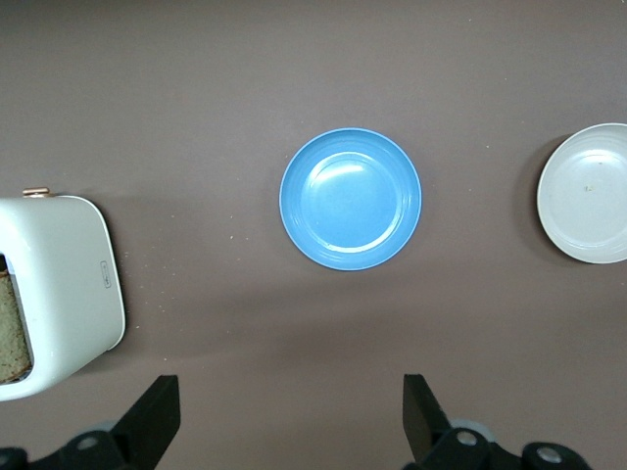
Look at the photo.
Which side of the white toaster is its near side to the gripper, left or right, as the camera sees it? Right.
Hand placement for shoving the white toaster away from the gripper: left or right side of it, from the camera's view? Right.
